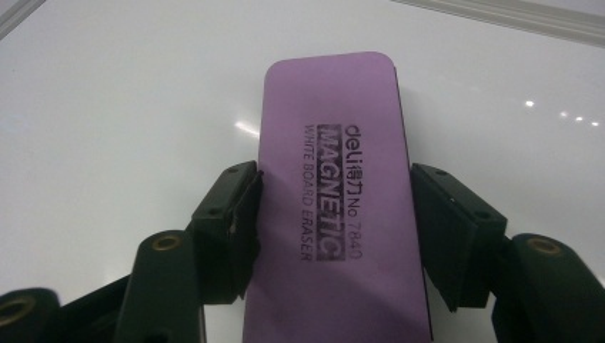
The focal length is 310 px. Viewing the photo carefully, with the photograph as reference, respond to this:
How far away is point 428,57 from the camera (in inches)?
5.89

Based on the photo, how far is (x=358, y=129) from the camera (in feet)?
0.31

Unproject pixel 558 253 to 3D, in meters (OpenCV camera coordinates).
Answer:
(0.052, 0.016, 0.062)

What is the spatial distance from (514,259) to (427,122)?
0.278 feet

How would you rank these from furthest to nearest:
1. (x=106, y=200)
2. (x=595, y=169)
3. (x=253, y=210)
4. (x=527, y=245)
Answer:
(x=106, y=200) > (x=595, y=169) > (x=253, y=210) > (x=527, y=245)

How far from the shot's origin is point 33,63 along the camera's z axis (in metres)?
0.19

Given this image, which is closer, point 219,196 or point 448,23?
point 219,196

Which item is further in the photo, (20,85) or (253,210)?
(20,85)

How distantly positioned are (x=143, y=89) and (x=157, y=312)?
151mm

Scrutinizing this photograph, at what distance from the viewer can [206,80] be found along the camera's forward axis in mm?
164

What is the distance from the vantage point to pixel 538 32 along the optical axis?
0.482 feet

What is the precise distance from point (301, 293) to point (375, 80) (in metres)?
0.07

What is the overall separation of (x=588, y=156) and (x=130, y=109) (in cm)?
21.0

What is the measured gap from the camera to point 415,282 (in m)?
0.07

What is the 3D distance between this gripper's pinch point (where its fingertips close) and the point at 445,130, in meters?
0.06

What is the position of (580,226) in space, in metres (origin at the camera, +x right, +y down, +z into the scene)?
(0.101, 0.020, 0.111)

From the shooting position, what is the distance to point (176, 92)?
0.537ft

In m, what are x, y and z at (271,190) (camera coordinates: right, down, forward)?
(-0.009, 0.005, 0.090)

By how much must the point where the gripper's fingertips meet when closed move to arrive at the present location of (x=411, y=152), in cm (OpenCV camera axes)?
(3.8, -1.7, 1.9)

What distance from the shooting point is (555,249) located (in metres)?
0.06

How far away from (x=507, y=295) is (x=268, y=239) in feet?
0.18

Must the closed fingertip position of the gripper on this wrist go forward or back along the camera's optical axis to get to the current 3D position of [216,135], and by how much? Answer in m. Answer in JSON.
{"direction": "forward", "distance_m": 0.037}

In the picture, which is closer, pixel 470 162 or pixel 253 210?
pixel 253 210

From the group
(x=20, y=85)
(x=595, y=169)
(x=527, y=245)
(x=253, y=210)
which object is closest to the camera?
(x=527, y=245)

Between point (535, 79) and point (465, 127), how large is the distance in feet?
0.14

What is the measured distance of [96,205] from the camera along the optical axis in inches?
5.63

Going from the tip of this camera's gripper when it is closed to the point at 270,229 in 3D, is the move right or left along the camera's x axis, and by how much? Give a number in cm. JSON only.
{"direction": "left", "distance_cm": 1.8}
